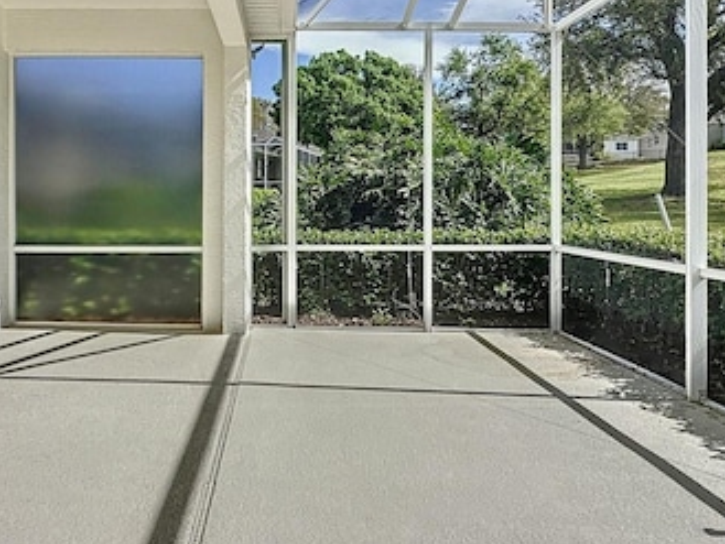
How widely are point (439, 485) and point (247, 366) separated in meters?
2.24

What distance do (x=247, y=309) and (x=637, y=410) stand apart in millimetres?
3221

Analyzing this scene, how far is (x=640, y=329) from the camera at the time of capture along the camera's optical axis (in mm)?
5289

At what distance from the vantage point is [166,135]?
5.96 meters

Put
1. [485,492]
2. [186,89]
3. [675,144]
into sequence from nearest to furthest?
[485,492]
[675,144]
[186,89]

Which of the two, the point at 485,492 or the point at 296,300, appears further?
the point at 296,300

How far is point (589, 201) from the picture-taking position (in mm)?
6013

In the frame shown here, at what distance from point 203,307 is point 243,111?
5.93 feet

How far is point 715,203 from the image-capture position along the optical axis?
13.9 feet

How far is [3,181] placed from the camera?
5.77 meters

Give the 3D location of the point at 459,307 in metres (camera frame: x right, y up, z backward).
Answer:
(0.89, -0.31, -6.63)

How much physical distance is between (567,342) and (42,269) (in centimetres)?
470

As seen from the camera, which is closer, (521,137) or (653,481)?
(653,481)

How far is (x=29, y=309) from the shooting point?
19.8 ft

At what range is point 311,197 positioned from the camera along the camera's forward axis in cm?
633

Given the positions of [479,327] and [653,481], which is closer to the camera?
[653,481]

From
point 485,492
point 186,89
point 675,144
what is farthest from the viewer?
point 186,89

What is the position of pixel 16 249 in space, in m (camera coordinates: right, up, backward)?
(-3.17, 0.20, -5.92)

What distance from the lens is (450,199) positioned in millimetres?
6468

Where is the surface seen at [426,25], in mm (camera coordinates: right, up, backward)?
(581, 2305, -6192)

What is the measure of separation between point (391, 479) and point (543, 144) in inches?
167

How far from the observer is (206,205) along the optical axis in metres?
6.00

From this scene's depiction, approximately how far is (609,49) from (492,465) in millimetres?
3717
